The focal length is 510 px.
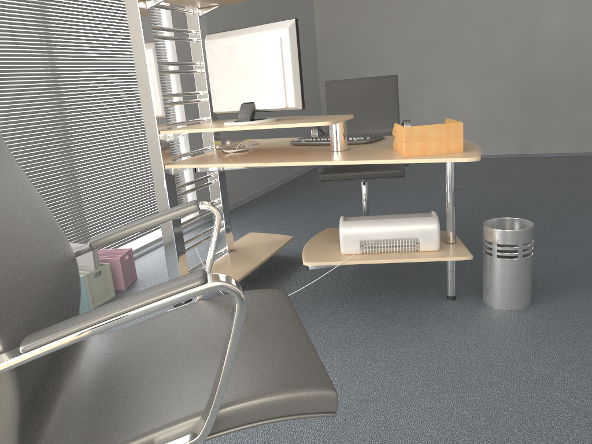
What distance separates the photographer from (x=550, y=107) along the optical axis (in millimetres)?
5760

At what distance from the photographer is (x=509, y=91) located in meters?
5.87

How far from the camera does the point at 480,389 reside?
1.73 meters

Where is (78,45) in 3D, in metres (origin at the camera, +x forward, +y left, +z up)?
(3.10, 1.31, 1.07)

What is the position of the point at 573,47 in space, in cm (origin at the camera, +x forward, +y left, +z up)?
(552, -299, 188)

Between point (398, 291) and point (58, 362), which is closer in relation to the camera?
point (58, 362)

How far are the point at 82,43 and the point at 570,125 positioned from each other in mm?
5091

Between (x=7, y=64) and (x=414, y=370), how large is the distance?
2492mm

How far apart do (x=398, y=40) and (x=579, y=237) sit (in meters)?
3.85

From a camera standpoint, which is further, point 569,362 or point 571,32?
point 571,32

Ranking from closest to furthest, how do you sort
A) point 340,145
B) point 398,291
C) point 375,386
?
point 375,386
point 340,145
point 398,291

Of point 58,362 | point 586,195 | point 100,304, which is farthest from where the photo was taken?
point 586,195

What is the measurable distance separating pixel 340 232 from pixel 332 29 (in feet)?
15.9

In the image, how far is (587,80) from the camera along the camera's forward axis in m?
5.55

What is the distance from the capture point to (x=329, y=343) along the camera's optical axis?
212cm

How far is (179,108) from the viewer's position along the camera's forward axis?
400 cm

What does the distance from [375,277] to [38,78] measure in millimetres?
2156

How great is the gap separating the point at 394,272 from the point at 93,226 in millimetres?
1886

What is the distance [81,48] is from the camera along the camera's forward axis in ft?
10.2

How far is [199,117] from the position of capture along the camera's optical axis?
4170 millimetres

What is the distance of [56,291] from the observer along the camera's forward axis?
101 centimetres

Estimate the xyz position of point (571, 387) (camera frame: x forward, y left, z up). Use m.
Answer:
(1.70, -0.91, -0.55)

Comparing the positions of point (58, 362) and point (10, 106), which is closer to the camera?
point (58, 362)
